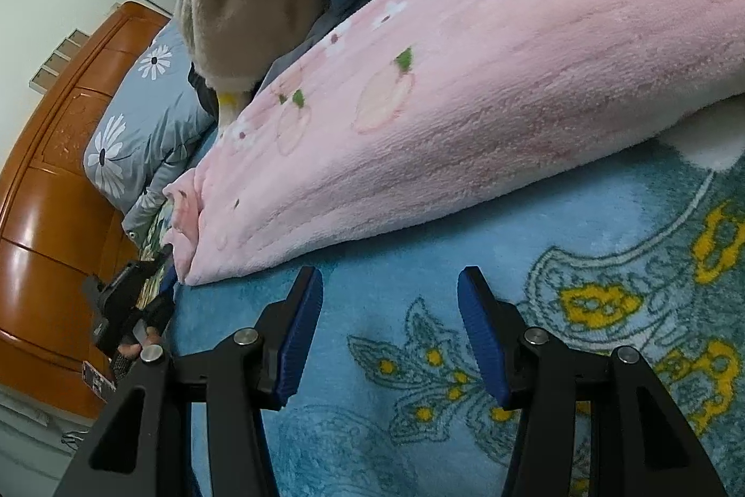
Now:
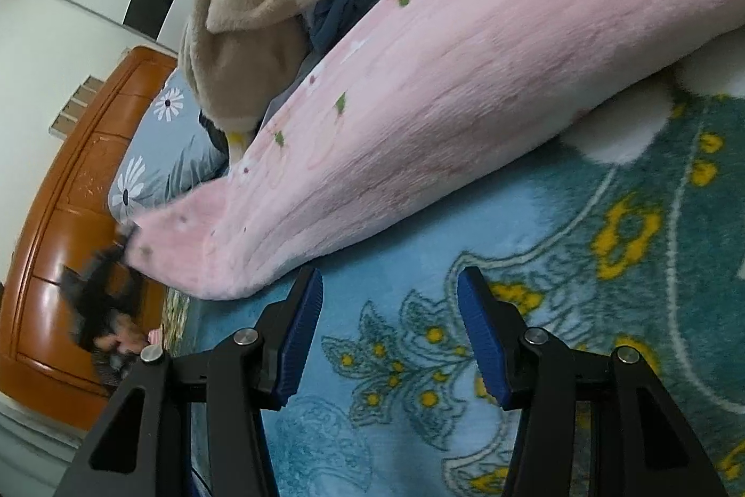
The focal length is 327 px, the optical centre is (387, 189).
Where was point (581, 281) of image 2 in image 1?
[679, 284]
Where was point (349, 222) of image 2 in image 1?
[407, 202]
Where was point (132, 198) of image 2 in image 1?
[109, 158]
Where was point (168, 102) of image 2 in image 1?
[155, 59]
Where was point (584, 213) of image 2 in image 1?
[686, 216]
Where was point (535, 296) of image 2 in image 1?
[634, 299]
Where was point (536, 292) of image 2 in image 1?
[635, 295]
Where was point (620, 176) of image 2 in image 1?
[716, 183]
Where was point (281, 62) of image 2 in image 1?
[291, 19]
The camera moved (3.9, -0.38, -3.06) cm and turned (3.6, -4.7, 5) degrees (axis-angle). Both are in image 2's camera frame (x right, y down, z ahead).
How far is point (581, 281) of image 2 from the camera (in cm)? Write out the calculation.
Same point in image 1: (679, 284)
Lens distortion: too large to triangulate
Estimated depth ~ 9.1 cm
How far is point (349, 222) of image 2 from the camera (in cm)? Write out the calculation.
Same point in image 1: (407, 202)
Lens distortion: small
With the camera's turn undone = (407, 202) rotated by (-3.6, 4.7, -5) degrees = (436, 220)
Parallax in x = 436 - 349 = 87 px
Pixels from centre = 436 - 387 = 49 px
Depth = (focal length * move right - pixels from centre * move ahead) / parallax = (327 * 3.9 - 49 * (-3.06)) / 87 = (1275.3 - (-149.94)) / 87 = 1425.24 / 87 = 16.4 cm
